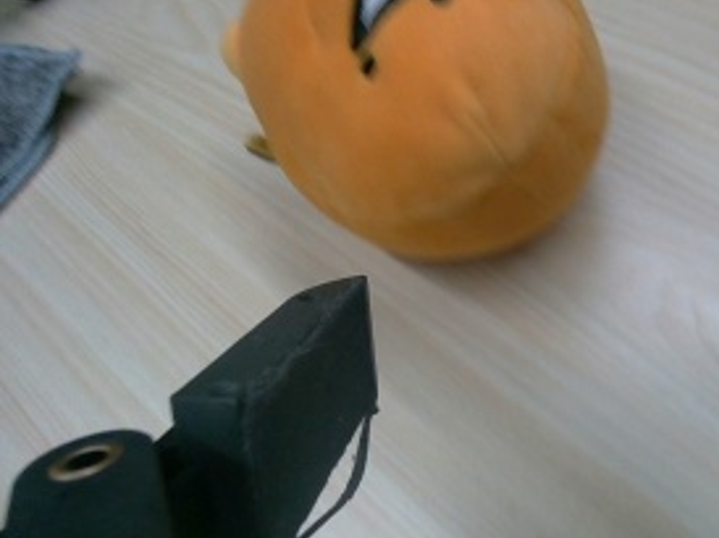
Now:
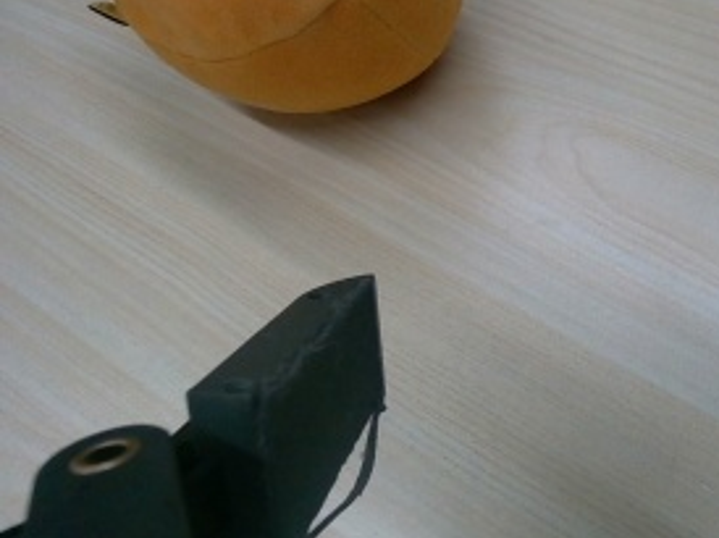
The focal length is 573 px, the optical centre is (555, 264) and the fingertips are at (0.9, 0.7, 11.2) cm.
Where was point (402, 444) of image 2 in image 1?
out of view
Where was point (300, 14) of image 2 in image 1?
[455, 197]
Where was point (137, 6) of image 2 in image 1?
[295, 160]
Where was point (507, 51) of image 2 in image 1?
[627, 191]
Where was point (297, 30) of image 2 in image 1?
[451, 209]
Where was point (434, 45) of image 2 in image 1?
[565, 203]
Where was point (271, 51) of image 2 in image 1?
[421, 222]
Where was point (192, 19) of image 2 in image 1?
[350, 189]
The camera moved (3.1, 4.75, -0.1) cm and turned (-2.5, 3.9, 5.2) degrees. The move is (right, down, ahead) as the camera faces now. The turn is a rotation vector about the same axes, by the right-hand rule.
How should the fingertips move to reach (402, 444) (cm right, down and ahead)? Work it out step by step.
In image 1: out of view, so can't triangulate
Depth by eye ≈ 16.7 cm
Right of the camera = (x - centre x) · depth / focal length = (402 - 555) · 16.7 / 573 = -4.5 cm
Down from the camera = (y - centre y) · depth / focal length = (444 - 264) · 16.7 / 573 = 5.2 cm
Offset = (right, down, depth) - fingertips = (-4.5, 5.2, 16.7) - (0.9, 0.7, 11.2) = (-5.4, 4.5, 5.5) cm
Between the fingers? no
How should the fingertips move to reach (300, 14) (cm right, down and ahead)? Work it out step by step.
In image 1: (455, 197)
Lens distortion: small
With the camera's turn undone = (455, 197) rotated by (2.5, -3.9, -5.2) degrees = (407, 182)
Disparity in y = 182 - 14 = 168 px
Pixels from centre = 182 - 264 = -82 px
Depth = (focal length · move down - pixels from centre · move ahead) / disparity = (573 · 4.75 - (-82) · (-0.1)) / 168 = (2721.75 - 8.2) / 168 = 2713.55 / 168 = 16.2 cm
Right of the camera = (x - centre x) · depth / focal length = (300 - 555) · 16.2 / 573 = -7.2 cm
Down from the camera = (y - centre y) · depth / focal length = (14 - 264) · 16.2 / 573 = -7.1 cm
Offset = (right, down, depth) - fingertips = (-7.2, -7.1, 16.2) - (0.9, 0.7, 11.2) = (-8.1, -7.8, 5.0) cm
Between the fingers? no
